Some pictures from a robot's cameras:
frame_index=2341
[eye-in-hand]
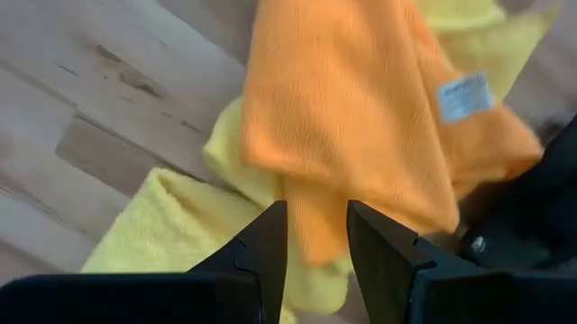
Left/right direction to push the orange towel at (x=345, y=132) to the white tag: right.
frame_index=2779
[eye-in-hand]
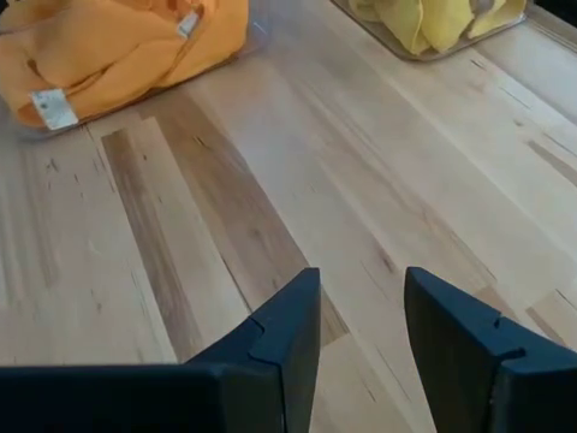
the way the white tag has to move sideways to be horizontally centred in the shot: right.
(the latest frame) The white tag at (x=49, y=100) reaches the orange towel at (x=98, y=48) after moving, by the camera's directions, 3.9 centimeters right, 3.7 centimeters up and 0.4 centimeters back.
